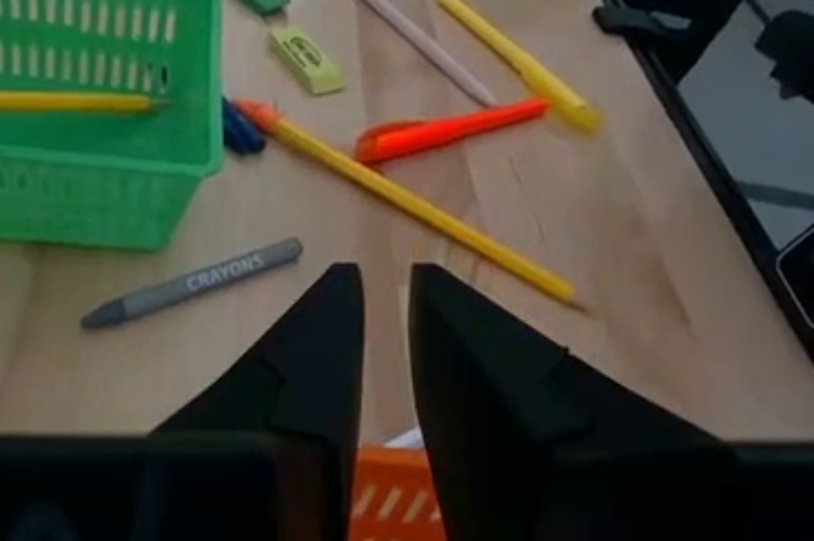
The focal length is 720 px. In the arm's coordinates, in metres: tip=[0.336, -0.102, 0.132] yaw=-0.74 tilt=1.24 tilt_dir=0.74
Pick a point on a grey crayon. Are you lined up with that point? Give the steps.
Grey crayon: pixel (191, 282)
Spot straight below the gripper: below the image
Offset right in the image ≈ -0.030 m
Offset up in the image ≈ 0.104 m
Image right, in the arm's axes = (cos(yaw), sin(yaw)) = (cos(-0.74), sin(-0.74)) = (0.738, -0.674)
Image up, in the arm's axes = (-sin(yaw), cos(yaw)) = (0.674, 0.738)
Move = offset right × image right + offset up × image up = -0.030 × (0.738, -0.674) + 0.104 × (0.674, 0.738) = (0.048, 0.097) m
Goal = tip + move = (0.336, -0.102) + (0.048, 0.097) = (0.384, -0.005) m
Distance to move = √(0.048² + 0.097²) = 0.108 m
Lined up (within 0.02 m)? 0.108 ≥ 0.02, so no
